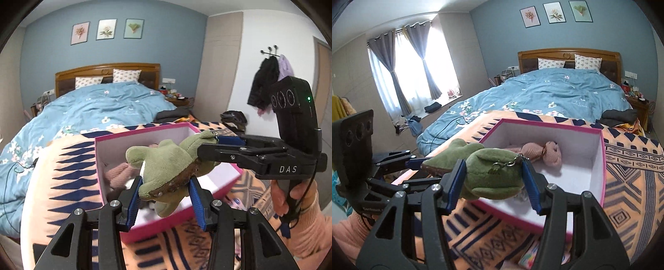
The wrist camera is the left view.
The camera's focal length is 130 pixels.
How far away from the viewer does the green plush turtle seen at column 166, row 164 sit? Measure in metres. 0.116 m.
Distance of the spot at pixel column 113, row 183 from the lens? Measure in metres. 0.277 m.
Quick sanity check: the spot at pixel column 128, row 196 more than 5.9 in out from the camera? No.
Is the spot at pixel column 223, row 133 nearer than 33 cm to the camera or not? No.
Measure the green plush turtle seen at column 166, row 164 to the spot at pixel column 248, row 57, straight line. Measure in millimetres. 2010 mm.
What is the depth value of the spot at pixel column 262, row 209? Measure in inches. 11.0 in.
